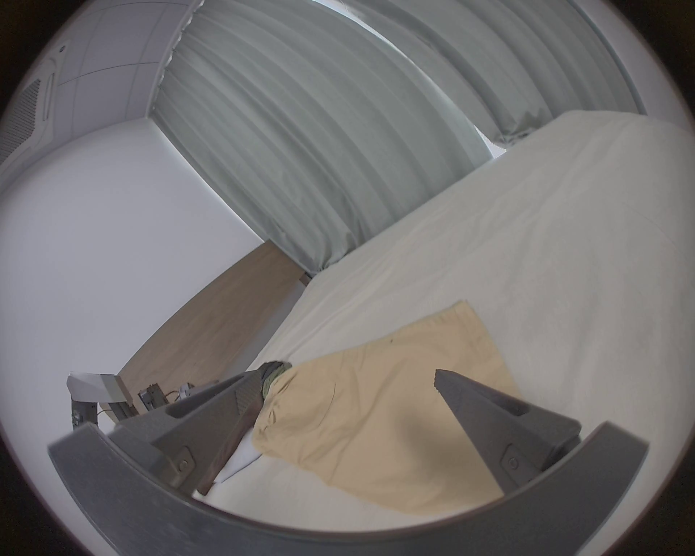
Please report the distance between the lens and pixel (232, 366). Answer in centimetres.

85.0

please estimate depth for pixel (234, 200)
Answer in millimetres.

1239

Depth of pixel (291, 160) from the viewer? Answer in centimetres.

98.8

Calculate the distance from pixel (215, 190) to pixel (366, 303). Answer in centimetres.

153.0

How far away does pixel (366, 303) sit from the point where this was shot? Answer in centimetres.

52.2

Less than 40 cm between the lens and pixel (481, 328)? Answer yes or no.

Yes

